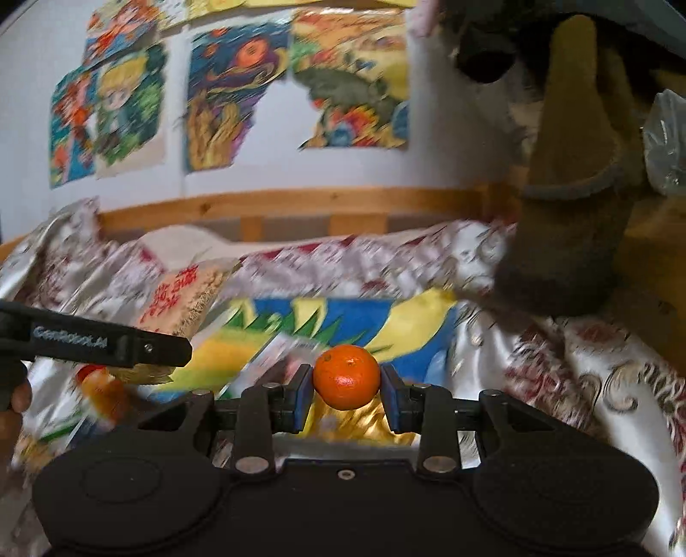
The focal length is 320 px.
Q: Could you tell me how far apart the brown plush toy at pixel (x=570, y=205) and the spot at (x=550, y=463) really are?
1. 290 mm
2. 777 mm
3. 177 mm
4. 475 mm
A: 1. 290 mm
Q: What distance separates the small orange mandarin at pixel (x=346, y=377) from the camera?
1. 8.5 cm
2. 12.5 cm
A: 2. 12.5 cm
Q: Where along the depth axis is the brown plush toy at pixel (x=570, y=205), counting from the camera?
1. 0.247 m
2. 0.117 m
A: 1. 0.247 m
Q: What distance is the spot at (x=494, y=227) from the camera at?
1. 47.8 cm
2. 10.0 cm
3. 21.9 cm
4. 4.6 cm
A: 1. 47.8 cm
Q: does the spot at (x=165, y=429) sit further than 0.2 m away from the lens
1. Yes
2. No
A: 2. No
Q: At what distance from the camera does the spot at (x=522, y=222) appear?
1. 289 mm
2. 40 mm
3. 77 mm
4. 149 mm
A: 1. 289 mm
